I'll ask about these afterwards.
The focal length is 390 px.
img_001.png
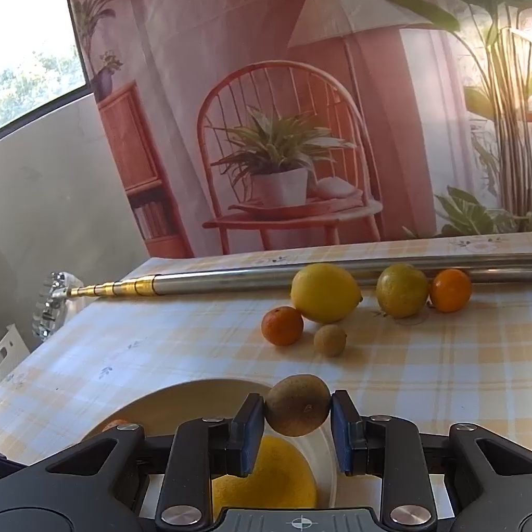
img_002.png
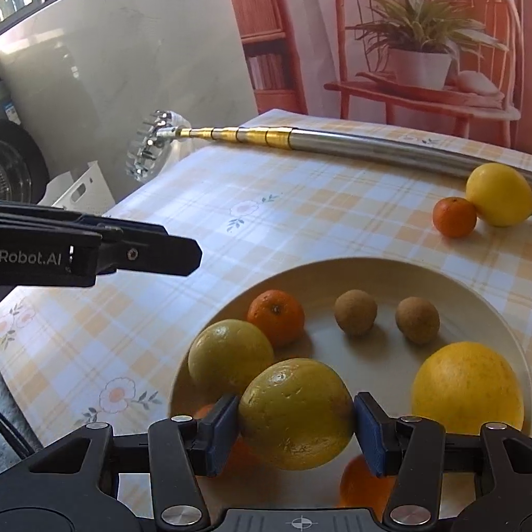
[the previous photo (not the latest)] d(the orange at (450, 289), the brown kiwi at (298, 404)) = 22.8 centimeters
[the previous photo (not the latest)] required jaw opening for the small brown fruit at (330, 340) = 2.7 centimeters
